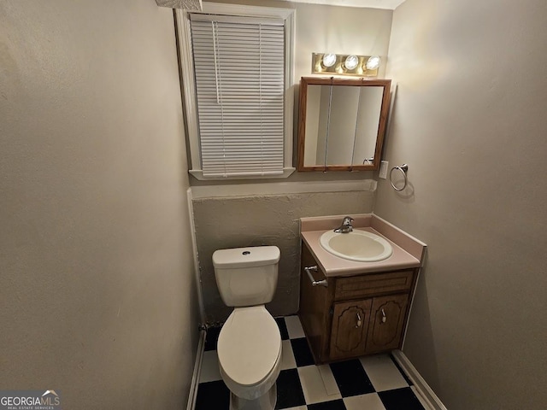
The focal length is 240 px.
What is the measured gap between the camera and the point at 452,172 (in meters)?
1.11

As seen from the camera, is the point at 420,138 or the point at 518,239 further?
the point at 420,138

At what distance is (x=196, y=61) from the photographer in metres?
1.36

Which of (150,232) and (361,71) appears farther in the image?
(361,71)

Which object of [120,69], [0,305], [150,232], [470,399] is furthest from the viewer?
[470,399]

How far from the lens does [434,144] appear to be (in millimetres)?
1205

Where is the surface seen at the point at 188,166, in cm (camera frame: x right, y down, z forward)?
(-55, -25, 153)

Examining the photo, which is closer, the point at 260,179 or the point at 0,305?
the point at 0,305

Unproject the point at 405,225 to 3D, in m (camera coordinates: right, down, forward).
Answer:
(0.82, 0.12, 1.46)

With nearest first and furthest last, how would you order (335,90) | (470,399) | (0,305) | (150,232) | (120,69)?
(0,305), (120,69), (150,232), (470,399), (335,90)

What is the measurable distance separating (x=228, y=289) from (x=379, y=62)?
175cm

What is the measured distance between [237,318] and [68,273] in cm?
115

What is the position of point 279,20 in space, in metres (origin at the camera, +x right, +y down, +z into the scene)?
(0.04, -1.08, 1.38)

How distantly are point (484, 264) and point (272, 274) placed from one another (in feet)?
3.50

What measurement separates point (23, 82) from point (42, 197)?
0.17 metres

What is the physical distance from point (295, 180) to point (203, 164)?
2.07 ft

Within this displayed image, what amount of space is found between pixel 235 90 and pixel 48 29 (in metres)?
1.10

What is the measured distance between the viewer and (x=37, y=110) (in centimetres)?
38

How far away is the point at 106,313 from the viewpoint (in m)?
0.55

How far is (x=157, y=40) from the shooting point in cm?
100

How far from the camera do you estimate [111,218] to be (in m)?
0.59

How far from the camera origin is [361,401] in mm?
1349

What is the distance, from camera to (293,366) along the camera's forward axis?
1552 millimetres
